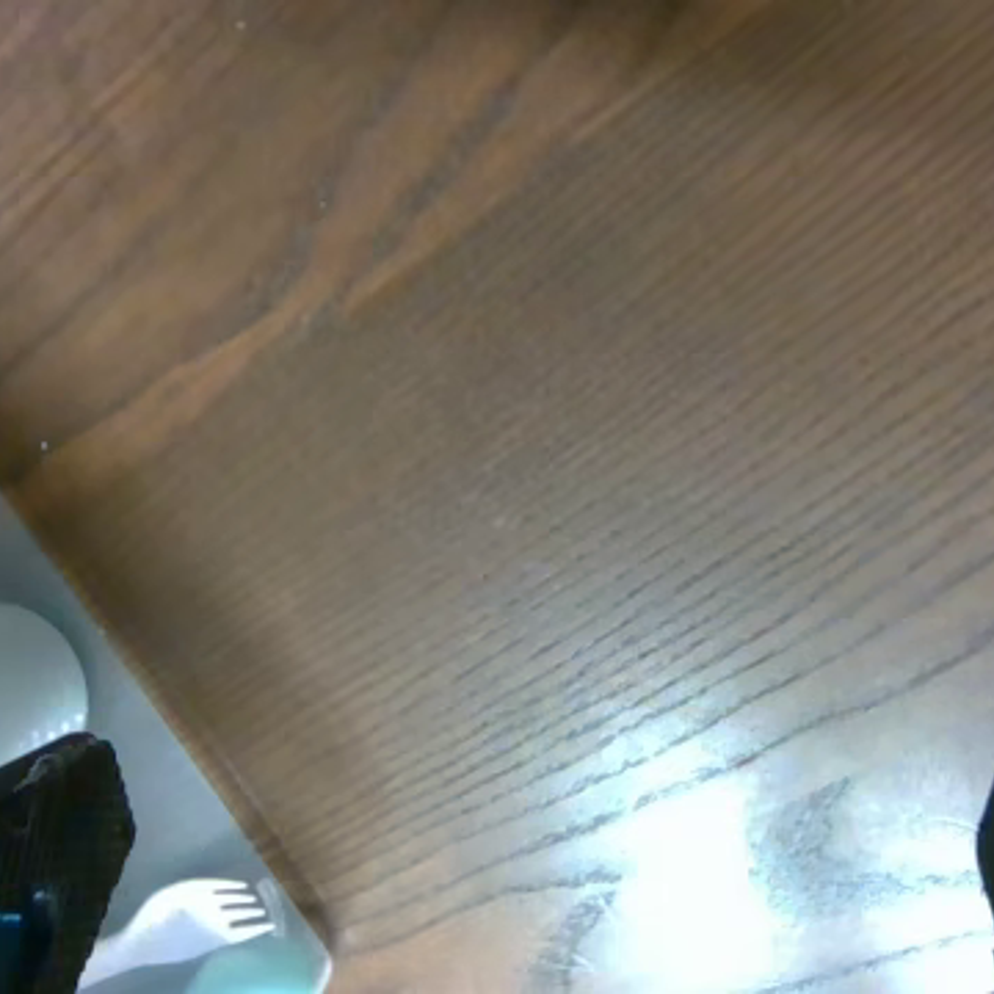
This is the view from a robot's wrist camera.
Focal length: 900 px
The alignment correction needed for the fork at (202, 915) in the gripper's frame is 11.3 cm left and 17.8 cm down.
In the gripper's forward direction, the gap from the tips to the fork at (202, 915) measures 13.8 cm.
